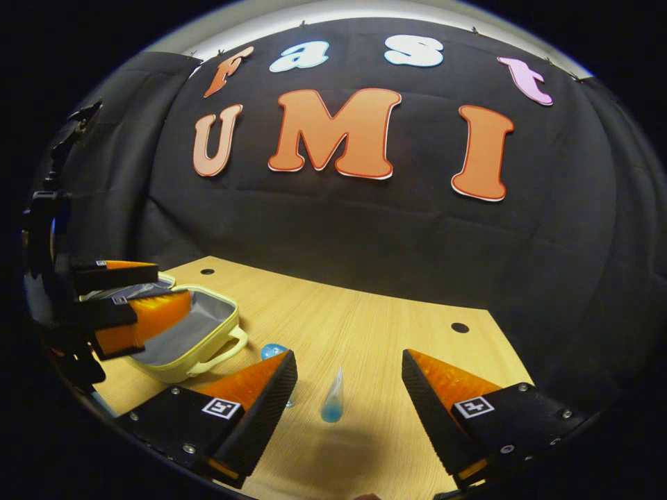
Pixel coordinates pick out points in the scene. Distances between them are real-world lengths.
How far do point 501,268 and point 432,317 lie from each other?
0.27m

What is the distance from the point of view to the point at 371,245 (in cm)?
61.1

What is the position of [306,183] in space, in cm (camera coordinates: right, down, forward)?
(-7.9, -21.1, 59.9)

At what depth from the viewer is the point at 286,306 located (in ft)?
1.84

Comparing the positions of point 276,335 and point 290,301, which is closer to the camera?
point 276,335

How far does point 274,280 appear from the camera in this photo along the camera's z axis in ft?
2.29

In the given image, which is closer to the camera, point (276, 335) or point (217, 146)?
point (276, 335)

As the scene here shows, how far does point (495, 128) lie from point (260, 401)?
0.73 metres

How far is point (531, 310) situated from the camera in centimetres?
49.6

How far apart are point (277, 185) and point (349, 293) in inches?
16.86

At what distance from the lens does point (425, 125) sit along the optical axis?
458 mm

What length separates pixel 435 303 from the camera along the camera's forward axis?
24.33 inches

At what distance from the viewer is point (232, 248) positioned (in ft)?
2.52

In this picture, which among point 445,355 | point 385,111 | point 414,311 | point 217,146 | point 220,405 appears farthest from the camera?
point 217,146

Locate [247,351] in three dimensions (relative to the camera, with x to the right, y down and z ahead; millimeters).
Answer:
(-173, 224, 374)

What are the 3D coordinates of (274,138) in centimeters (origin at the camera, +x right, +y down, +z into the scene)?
(-18.3, -38.2, 58.2)

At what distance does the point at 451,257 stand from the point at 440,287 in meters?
0.11

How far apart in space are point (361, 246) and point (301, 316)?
26.9 centimetres

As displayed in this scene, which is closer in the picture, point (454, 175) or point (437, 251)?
point (454, 175)

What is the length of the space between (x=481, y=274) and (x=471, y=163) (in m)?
0.35

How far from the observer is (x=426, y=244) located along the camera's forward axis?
1.845 feet

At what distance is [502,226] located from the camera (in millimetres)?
473

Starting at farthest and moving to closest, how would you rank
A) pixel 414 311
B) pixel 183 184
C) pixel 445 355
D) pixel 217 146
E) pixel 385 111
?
1. pixel 183 184
2. pixel 217 146
3. pixel 414 311
4. pixel 385 111
5. pixel 445 355
